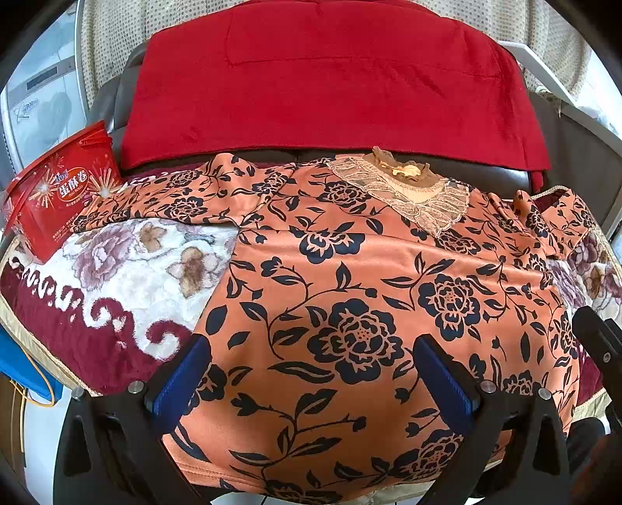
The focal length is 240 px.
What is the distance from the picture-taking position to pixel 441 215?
0.307 m

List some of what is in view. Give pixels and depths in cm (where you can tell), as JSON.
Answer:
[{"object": "orange garment", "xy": [350, 295], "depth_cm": 21.2}, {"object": "lace collar", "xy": [412, 190]}, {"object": "floral blanket", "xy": [128, 268], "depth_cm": 25.0}, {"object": "red snack tub", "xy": [62, 190]}, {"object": "red cloth", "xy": [327, 89], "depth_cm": 42.5}]

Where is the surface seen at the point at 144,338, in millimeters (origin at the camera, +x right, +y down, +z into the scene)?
(-176, 77, 203)

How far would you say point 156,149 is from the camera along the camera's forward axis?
0.483 m

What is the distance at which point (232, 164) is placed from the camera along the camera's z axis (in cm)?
36.2

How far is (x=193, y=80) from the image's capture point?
431 millimetres

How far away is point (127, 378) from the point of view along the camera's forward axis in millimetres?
173

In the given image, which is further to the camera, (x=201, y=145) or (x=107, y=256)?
(x=201, y=145)

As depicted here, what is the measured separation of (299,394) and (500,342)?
7.96 inches

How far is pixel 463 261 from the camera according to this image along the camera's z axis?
0.707 ft

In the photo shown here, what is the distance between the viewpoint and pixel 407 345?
0.588 feet

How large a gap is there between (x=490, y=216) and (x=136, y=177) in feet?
2.590

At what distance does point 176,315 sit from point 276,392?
142mm

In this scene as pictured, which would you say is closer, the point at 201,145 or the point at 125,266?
the point at 125,266

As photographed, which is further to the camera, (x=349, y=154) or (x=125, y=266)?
(x=349, y=154)

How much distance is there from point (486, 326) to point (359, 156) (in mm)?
346

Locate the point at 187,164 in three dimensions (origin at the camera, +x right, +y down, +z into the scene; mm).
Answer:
(-295, -246, 488)

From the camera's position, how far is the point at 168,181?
0.380 metres
